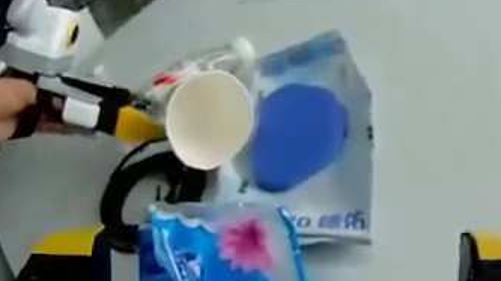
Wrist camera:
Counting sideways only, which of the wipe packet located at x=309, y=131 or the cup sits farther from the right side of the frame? the cup
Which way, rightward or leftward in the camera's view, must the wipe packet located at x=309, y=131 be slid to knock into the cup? leftward
